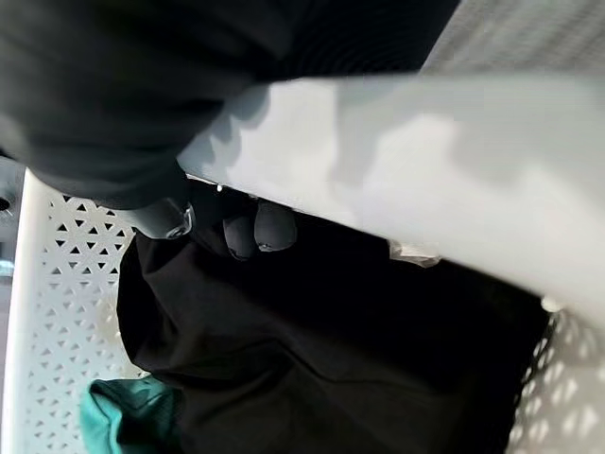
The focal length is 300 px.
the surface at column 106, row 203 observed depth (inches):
3.2
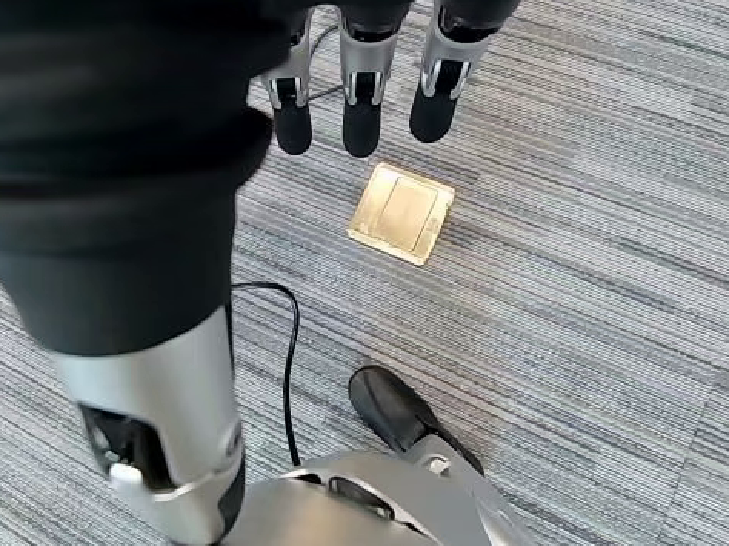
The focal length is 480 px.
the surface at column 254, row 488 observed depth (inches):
5.9
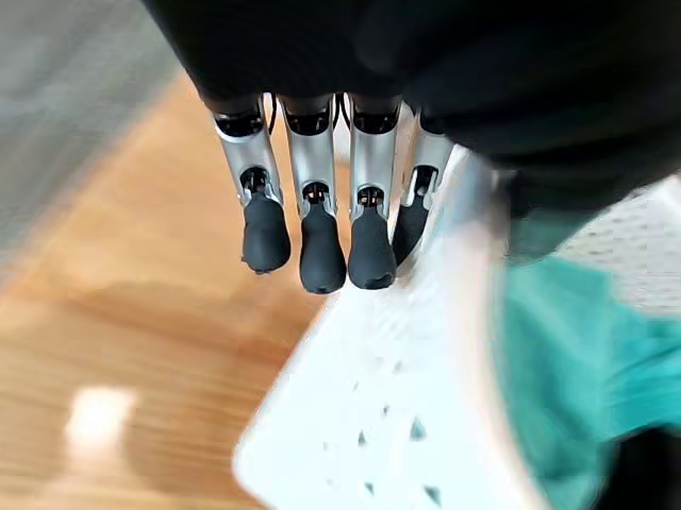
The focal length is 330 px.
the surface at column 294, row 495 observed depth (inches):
4.6
